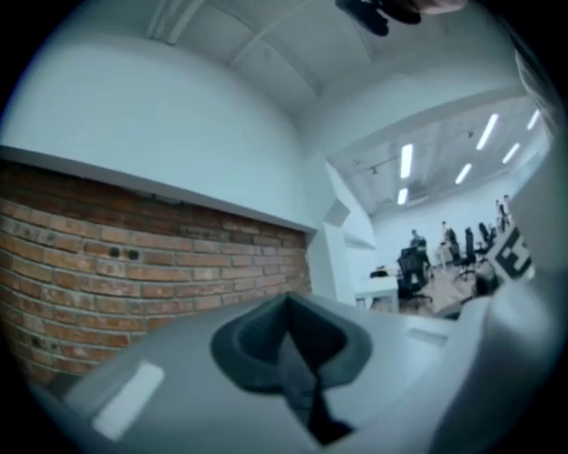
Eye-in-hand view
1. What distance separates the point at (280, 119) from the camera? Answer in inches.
49.0
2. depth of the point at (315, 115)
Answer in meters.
1.355
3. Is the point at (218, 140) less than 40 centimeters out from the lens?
no
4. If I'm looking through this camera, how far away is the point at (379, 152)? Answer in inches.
88.1
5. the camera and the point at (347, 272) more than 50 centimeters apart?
yes
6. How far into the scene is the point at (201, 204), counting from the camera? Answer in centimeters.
49.0
